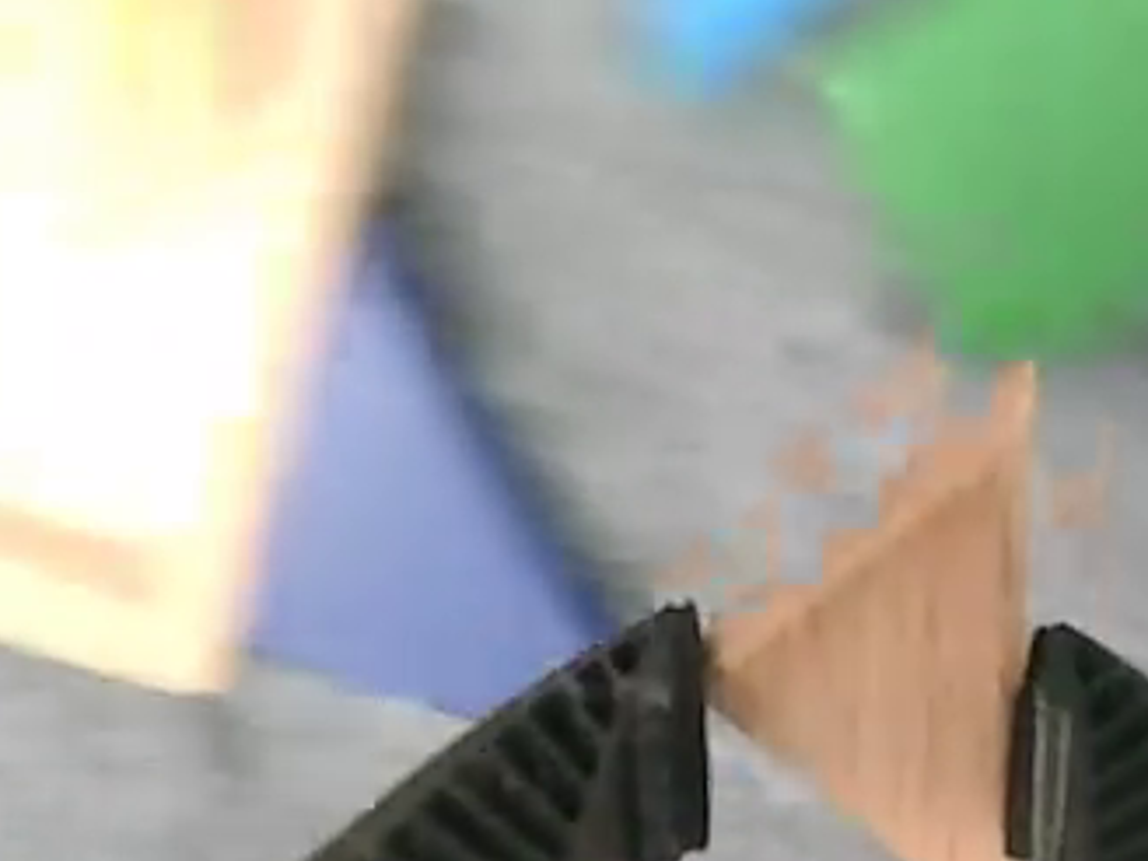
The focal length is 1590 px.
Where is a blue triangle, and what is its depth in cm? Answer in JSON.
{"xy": [414, 582], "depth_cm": 16.5}
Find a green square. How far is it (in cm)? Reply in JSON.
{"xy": [1076, 169], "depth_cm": 15.3}
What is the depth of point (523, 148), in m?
0.16
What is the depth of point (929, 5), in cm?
15.3
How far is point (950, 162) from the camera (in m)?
0.15
